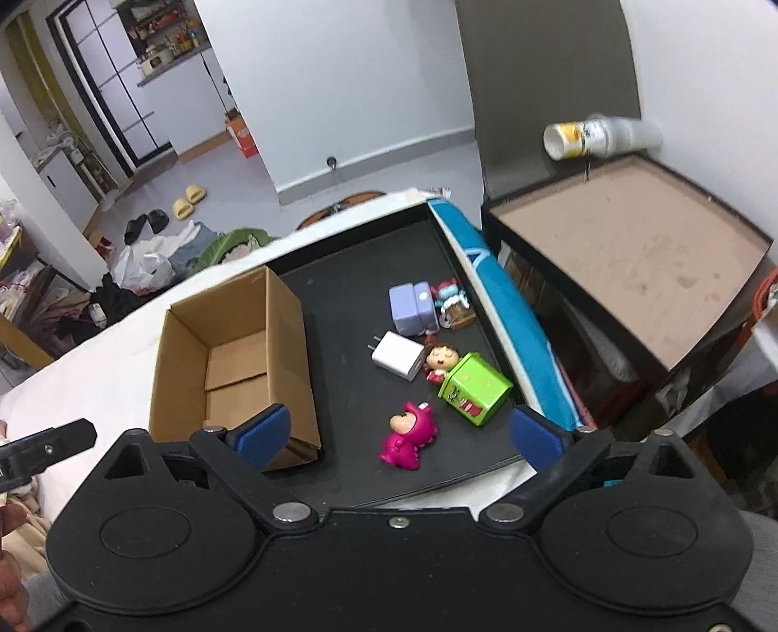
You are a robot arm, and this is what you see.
Compared with the brown-topped black case near (627, 253), which side is the purple block near (411, 309) on in the image, left or right? left
Tell me whether the brown-topped black case near (627, 253) is left or right of the white charger in the image. right
If the robot picked up the green cube near (474, 389), would it need to carry it left or right to reach the brown-topped black case near (627, 253)? right
Taking the empty cardboard box near (234, 365) as the fixed target, in which direction, right or left, must the white charger travel within the frame? left
Along the horizontal axis of the image, is the pink dinosaur toy left or right of the brown-topped black case near (627, 253)? left
The pink dinosaur toy won't move. To reach it, does the blue strip go up or down in the image? down
In the image, going from the brown-topped black case near (627, 253) to the empty cardboard box near (234, 365), is the direction up or down? down
